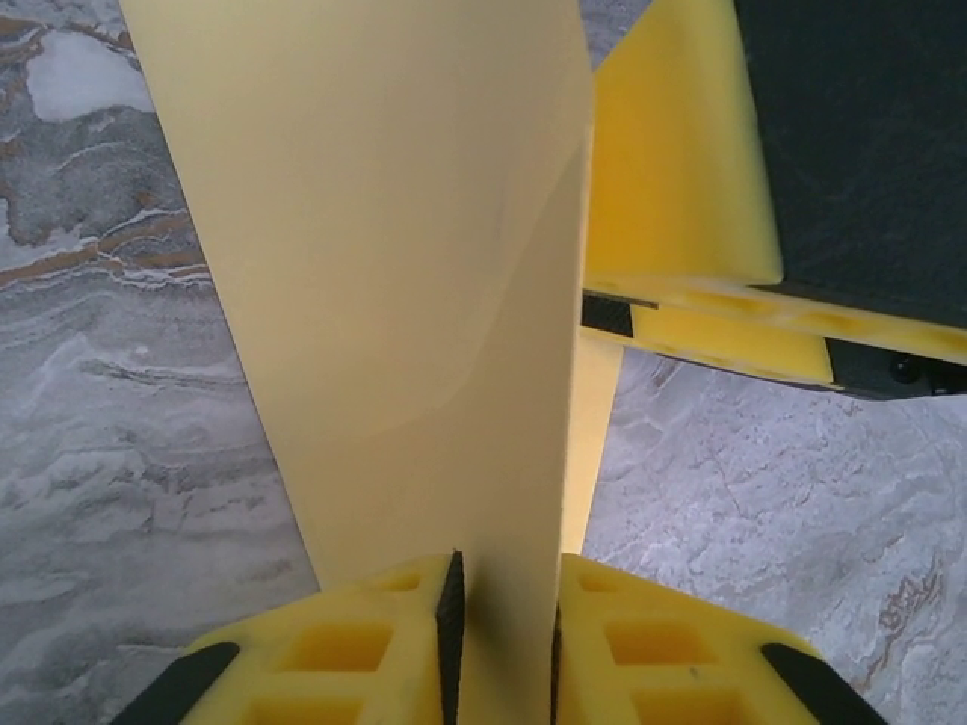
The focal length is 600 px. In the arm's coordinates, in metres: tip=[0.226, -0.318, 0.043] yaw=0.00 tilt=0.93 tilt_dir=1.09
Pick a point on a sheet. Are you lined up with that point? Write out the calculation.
Sheet: pixel (395, 272)
Going straight down, the gripper lands at: (499, 586)
Offset right in the picture: about -0.016 m
Offset up in the picture: about 0.057 m
Picture right, in the arm's axes = (cos(yaw), sin(yaw)) = (cos(0.00), sin(0.00)) = (1.000, 0.000)
Picture up, in the arm's axes = (-sin(yaw), cos(yaw)) = (0.000, 1.000)
Move = offset right * picture right + offset up * picture up = -0.016 * (1.000, 0.000) + 0.057 * (0.000, 1.000) = (-0.016, 0.057) m
New position = tip + move = (0.226, -0.318) + (-0.016, 0.057) = (0.210, -0.261) m
Length of the move = sqrt((-0.016)^2 + 0.057^2) = 0.059 m
Lined up (within 0.02 m)? 0.059 >= 0.02, so no
